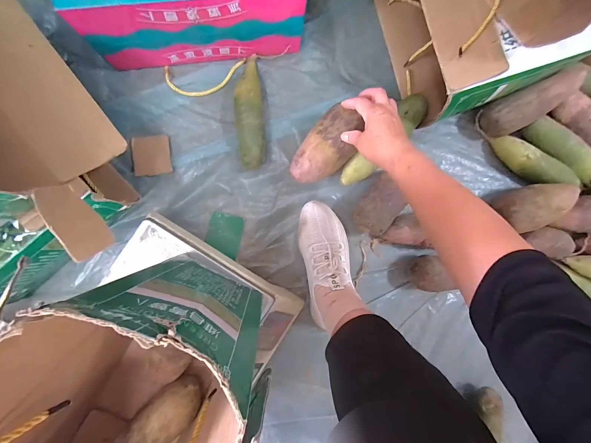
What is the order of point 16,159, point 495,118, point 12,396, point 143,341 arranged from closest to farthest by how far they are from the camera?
1. point 143,341
2. point 12,396
3. point 16,159
4. point 495,118

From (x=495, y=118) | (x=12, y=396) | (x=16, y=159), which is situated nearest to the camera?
(x=12, y=396)

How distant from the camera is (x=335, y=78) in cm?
51.3

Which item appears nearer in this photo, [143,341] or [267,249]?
[143,341]

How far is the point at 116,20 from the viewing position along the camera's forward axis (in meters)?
0.365

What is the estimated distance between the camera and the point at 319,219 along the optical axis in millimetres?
474

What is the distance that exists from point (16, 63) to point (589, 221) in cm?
96.6

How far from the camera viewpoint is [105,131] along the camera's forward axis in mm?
365

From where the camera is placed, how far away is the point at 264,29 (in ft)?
1.410

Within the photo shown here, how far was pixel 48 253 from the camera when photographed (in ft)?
1.249

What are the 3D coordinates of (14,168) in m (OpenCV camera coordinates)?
(-0.347, -0.065, 0.324)

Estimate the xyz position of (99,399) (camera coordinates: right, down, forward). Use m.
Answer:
(-0.280, 0.253, 0.375)

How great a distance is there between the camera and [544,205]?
1.550 feet

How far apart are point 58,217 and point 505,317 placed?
44.5 cm

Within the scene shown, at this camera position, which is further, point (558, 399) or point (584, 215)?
point (584, 215)

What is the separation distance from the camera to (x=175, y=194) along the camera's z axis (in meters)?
0.484

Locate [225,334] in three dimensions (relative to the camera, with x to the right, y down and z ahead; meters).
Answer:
(-0.052, 0.084, 0.195)

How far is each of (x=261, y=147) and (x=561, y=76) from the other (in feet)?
1.786

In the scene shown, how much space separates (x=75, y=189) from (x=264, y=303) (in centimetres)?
29.7

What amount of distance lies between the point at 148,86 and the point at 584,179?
0.864 meters

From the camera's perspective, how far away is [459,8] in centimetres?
39.5

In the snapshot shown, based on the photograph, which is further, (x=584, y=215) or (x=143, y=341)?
(x=584, y=215)

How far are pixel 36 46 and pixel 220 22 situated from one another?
0.834ft
